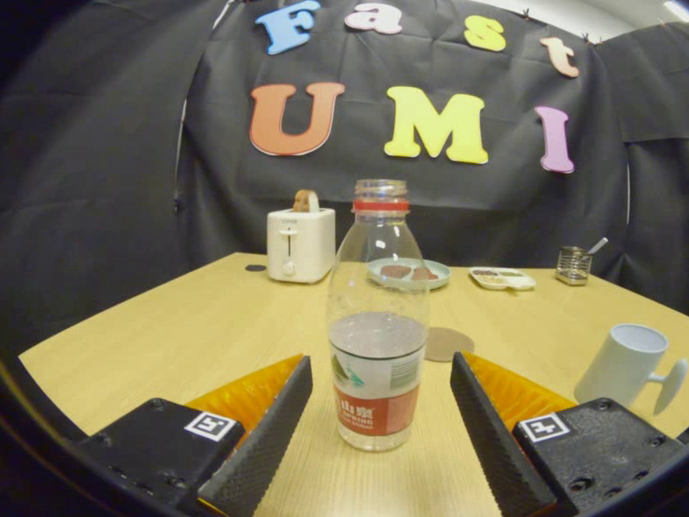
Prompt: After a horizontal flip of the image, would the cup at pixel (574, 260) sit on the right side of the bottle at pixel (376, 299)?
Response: no

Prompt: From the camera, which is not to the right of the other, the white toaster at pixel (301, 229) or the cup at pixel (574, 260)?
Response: the white toaster

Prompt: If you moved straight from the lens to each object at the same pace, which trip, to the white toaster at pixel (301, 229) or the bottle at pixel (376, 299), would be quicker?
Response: the bottle

